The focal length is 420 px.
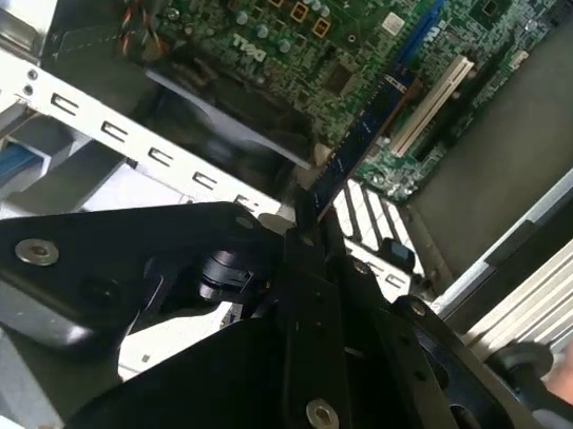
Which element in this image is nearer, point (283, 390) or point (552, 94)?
point (283, 390)

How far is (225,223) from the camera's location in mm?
107

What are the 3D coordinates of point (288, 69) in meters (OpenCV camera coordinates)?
(0.002, -0.112, 0.323)

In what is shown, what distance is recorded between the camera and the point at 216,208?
111 mm

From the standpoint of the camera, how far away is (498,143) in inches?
11.78

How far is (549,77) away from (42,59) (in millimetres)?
304

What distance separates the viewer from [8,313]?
6.6cm

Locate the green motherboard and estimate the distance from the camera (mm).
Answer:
(306, 51), 317 mm

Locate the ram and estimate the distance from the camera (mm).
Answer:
[355,151], 145 mm

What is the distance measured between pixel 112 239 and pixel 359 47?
0.280 m

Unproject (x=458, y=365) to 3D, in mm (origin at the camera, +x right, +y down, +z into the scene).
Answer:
(41, 36, 96)

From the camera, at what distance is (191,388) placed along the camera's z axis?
0.066m

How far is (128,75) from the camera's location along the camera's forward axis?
0.232 metres

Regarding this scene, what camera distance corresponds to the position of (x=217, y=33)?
1.023 ft

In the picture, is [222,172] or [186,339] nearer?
[222,172]

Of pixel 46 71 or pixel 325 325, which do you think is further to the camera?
pixel 46 71

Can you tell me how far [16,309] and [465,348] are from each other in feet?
0.314

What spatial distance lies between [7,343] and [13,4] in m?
0.168

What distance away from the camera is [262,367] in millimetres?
77
